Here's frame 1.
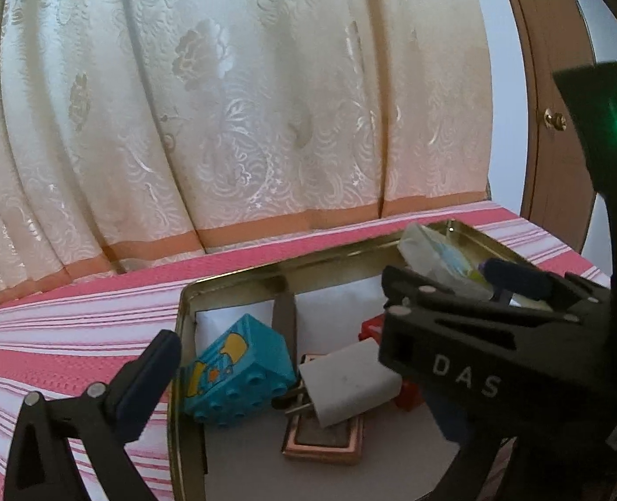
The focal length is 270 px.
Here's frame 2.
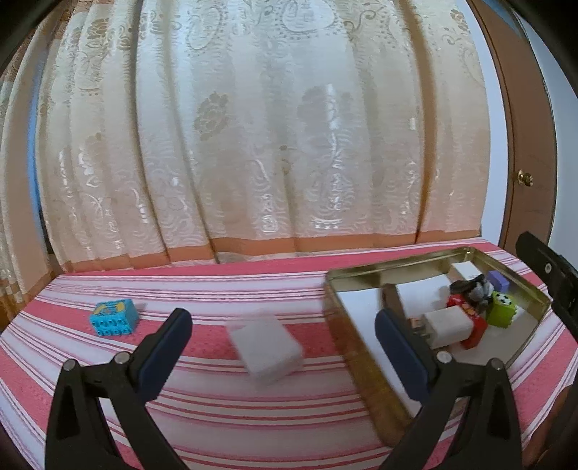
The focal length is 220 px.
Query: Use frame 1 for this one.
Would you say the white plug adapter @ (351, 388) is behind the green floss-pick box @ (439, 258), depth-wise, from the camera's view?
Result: No.
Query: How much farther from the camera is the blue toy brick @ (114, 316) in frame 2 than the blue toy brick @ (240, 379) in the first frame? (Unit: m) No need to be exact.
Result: 0.09
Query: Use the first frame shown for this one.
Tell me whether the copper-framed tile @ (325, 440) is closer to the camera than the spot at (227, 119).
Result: Yes.
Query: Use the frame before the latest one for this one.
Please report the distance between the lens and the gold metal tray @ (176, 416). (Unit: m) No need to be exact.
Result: 0.11
